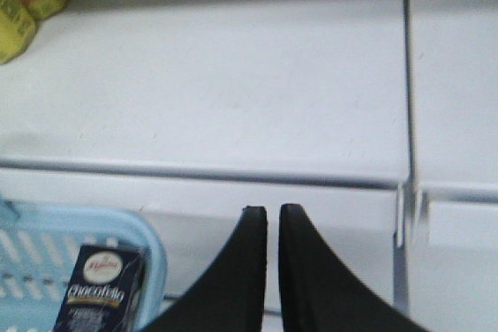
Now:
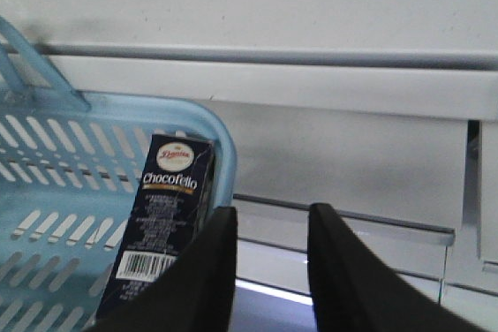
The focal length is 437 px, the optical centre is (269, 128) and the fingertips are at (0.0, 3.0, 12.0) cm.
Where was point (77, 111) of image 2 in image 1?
[5, 221]
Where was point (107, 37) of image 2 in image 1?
[41, 151]
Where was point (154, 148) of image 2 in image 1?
[82, 259]
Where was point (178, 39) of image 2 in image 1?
[111, 155]
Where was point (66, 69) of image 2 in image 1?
out of view
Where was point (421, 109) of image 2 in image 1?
[331, 222]
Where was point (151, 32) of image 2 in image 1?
[85, 147]
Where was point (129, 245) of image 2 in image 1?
out of view
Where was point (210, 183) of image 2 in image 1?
[139, 291]
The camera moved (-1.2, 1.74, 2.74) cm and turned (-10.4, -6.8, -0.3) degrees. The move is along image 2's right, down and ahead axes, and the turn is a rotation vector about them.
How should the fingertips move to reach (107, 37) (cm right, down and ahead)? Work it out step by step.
In image 1: (41, 151)
Lens distortion: small
Without the rotation = (41, 151) rotated by (10.4, 6.8, 0.3) degrees = (102, 71)
Parallax in y = 71 - 37 = 34 px
Pixels from centre = 71 - 128 = -57 px
Depth = (focal length · move down - pixels from centre · move ahead) / parallax = (437 · 1.74 - (-57) · 2.74) / 34 = (760.38 - (-156.18)) / 34 = 916.56 / 34 = 27.0 cm
Right of the camera = (x - centre x) · depth / focal length = (107 - 269) · 27.0 / 437 = -10.0 cm
Down from the camera = (y - centre y) · depth / focal length = (37 - 128) · 27.0 / 437 = -5.6 cm
From the fingertips = (right, down, depth) - fingertips = (-10.0, -5.6, 27.0) - (0.0, 3.0, 12.0) = (-10.0, -8.6, 15.0) cm
If I closed now, would that point be between the fingertips? no
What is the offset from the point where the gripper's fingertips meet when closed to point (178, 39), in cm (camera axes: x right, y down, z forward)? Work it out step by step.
In image 1: (111, 155)
Lens distortion: small
Without the rotation = (111, 155) rotated by (10.4, 6.8, 0.3) degrees = (167, 75)
Parallax in y = 75 - 39 = 36 px
Pixels from centre = 75 - 128 = -53 px
Depth = (focal length · move down - pixels from centre · move ahead) / parallax = (437 · 1.74 - (-53) · 2.74) / 36 = (760.38 - (-145.22)) / 36 = 905.6 / 36 = 25.2 cm
Right of the camera = (x - centre x) · depth / focal length = (178 - 269) · 25.2 / 437 = -5.2 cm
Down from the camera = (y - centre y) · depth / focal length = (39 - 128) · 25.2 / 437 = -5.1 cm
From the fingertips = (right, down, depth) - fingertips = (-5.2, -5.1, 25.2) - (0.0, 3.0, 12.0) = (-5.2, -8.1, 13.2) cm
If I closed now, would that point be between the fingertips? no
